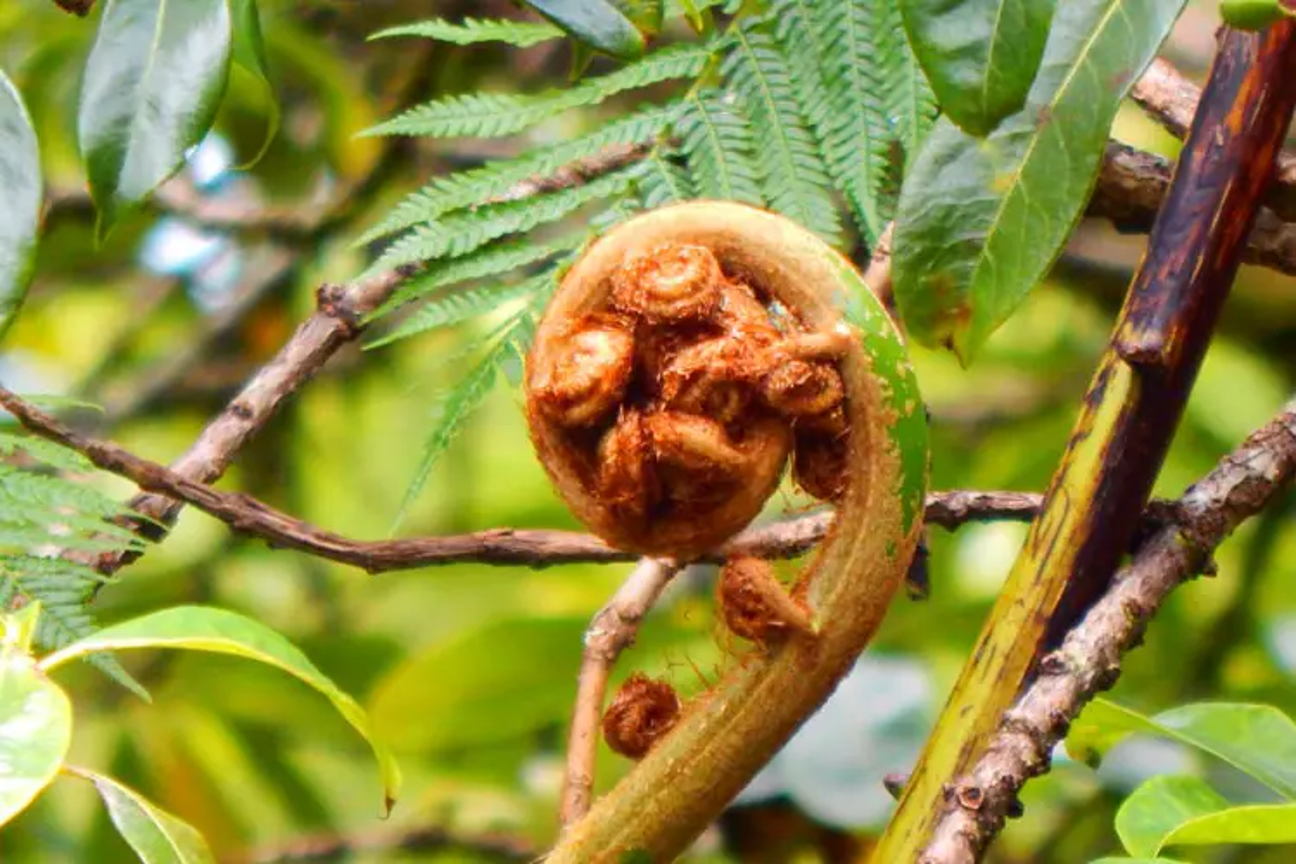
Tip to tip, the fern leaflet at (781,133) measures about 46 mm.
The span of the fern fiddlehead at (704,519) from edge to edge is 59 mm.
Width-wise, the fern leaflet at (781,133) comes in at 10 mm.
For the fern fiddlehead at (704,519) versus the reddish brown branch at (598,673), the deeper object is the reddish brown branch.
